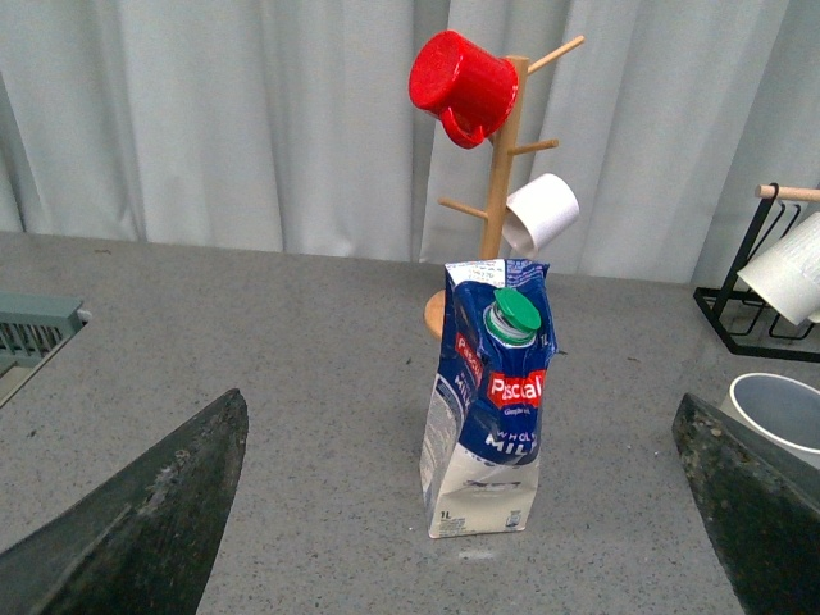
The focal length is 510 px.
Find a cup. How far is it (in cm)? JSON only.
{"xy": [542, 208], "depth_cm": 53.1}
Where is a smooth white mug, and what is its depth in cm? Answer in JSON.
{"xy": [784, 274], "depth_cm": 53.4}
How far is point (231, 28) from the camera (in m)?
0.587
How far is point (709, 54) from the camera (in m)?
0.570
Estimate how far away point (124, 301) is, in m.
0.620
